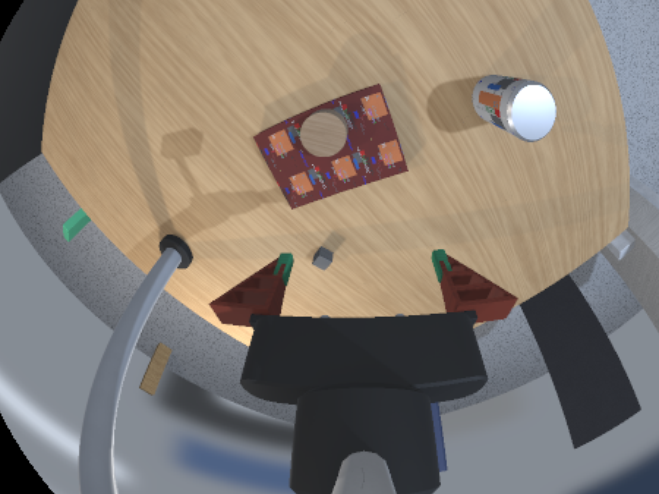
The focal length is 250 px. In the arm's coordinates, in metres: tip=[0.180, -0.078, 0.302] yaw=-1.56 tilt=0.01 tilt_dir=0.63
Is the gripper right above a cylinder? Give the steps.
Cylinder: pixel (324, 132)
Spot straight below the gripper: (362, 150)
Gap right in the image ≈ -0.047 m
Gap up in the image ≈ 0.035 m
Image right, in the arm's axes = (cos(yaw), sin(yaw)) = (cos(-1.56), sin(-1.56)) = (0.011, -1.000)
Image up, in the arm's axes = (-sin(yaw), cos(yaw)) = (1.000, 0.011)
Move = gap right * image right + gap up * image up = -0.047 * (0.011, -1.000) + 0.035 * (1.000, 0.011) = (0.034, 0.047) m
Target = tip + move = (0.180, -0.078) + (0.034, 0.047) = (0.214, -0.031) m
Distance to move = sqrt(0.034^2 + 0.047^2) = 0.058 m
Lined up (within 0.02 m)? 0.058 >= 0.02, so no
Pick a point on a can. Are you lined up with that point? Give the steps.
Can: pixel (516, 106)
Spot straight below the gripper: (362, 150)
Gap right in the image ≈ 0.168 m
Gap up in the image ≈ 0.088 m
Image right, in the arm's axes = (cos(yaw), sin(yaw)) = (cos(-1.56), sin(-1.56)) = (0.011, -1.000)
Image up, in the arm's axes = (-sin(yaw), cos(yaw)) = (1.000, 0.011)
Move = gap right * image right + gap up * image up = 0.168 * (0.011, -1.000) + 0.088 * (1.000, 0.011) = (0.090, -0.167) m
Target = tip + move = (0.180, -0.078) + (0.090, -0.167) = (0.270, -0.245) m
Distance to move = sqrt(0.090^2 + (-0.167)^2) = 0.190 m
Lined up (within 0.02 m)? 0.190 >= 0.02, so no
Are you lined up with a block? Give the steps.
Block: pixel (322, 258)
Spot straight below the gripper: (362, 150)
Gap right in the image ≈ -0.074 m
Gap up in the image ≈ -0.193 m
Image right, in the arm's axes = (cos(yaw), sin(yaw)) = (cos(-1.56), sin(-1.56)) = (0.011, -1.000)
Image up, in the arm's axes = (-sin(yaw), cos(yaw)) = (1.000, 0.011)
Move = gap right * image right + gap up * image up = -0.074 * (0.011, -1.000) + (-0.193) * (1.000, 0.011) = (-0.194, 0.072) m
Target = tip + move = (0.180, -0.078) + (-0.194, 0.072) = (-0.014, -0.006) m
Distance to move = sqrt((-0.194)^2 + 0.072^2) = 0.207 m
Lined up (within 0.02 m)? 0.207 >= 0.02, so no
